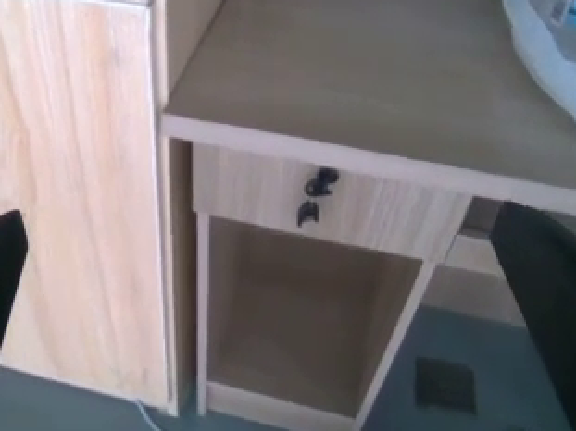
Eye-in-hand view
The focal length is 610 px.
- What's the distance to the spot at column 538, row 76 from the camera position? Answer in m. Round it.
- 0.62 metres
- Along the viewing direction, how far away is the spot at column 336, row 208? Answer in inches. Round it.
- 24 inches
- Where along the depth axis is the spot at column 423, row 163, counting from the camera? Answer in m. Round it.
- 0.55 metres
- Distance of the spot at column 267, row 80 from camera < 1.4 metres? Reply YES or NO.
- YES
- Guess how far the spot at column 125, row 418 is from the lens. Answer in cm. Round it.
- 95 centimetres
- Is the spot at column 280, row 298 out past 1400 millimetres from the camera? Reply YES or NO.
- NO
